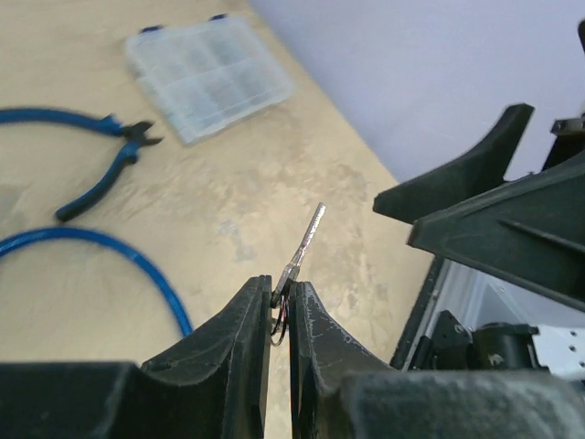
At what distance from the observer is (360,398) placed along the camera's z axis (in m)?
0.031

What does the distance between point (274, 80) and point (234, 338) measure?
0.528m

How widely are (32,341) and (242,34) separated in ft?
1.502

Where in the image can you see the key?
(303, 241)

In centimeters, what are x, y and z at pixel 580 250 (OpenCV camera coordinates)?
(12.4, 1.3, 16.6)

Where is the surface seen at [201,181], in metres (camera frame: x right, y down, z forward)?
(-0.108, -0.045, 0.473)

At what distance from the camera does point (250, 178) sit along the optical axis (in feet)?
1.703

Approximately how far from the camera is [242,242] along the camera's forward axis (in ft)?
1.547

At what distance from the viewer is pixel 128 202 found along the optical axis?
41.1 cm

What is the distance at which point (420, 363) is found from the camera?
0.556 m

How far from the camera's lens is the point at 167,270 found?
1.331 ft

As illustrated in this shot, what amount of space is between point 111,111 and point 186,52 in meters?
0.119

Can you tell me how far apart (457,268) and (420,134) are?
0.824ft

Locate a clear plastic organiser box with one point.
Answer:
[211,77]

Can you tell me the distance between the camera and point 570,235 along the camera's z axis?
0.168 meters

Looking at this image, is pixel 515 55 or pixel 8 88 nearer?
pixel 8 88

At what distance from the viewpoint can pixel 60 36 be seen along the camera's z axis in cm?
44.3

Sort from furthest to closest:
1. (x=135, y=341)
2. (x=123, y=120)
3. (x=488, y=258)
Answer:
(x=123, y=120)
(x=135, y=341)
(x=488, y=258)

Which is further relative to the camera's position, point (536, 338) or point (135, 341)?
point (536, 338)
